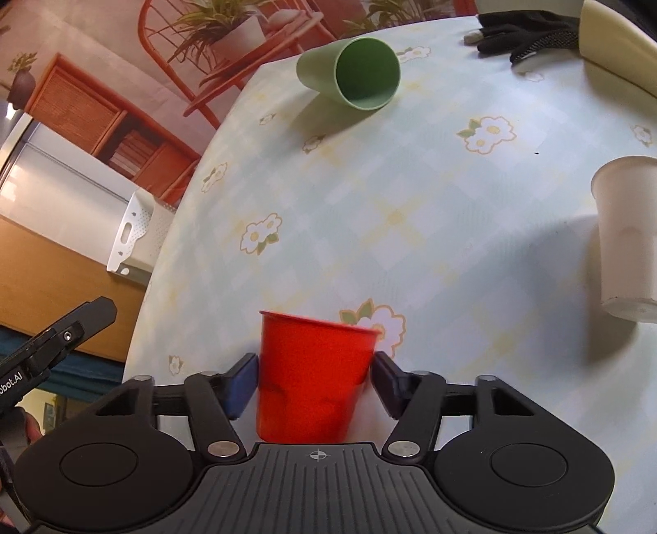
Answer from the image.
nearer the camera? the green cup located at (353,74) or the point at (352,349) the point at (352,349)
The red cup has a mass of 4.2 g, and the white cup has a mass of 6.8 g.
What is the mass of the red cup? The mass of the red cup is 4.2 g.
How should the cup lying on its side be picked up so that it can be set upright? It should be grasped gently around its sides and rotated until its open end faces upward.
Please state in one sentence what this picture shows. The picture shows a black gripper reaching for a cup on a table covered with a patterned cloth.
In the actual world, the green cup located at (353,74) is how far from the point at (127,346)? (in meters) 1.152 metres
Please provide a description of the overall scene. A table covered with a pale, flower-patterned cloth holds several cups, and a black gripper is positioned around one of them in the foreground. A dark glove lies near the far edge of the table. Wooden furniture and potted plants are visible in the background.
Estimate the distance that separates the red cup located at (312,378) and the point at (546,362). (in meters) 0.122 metres
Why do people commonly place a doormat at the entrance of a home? A doormat allows people to wipe dirt and moisture from their shoes before entering.
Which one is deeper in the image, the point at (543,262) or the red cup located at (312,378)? the point at (543,262)
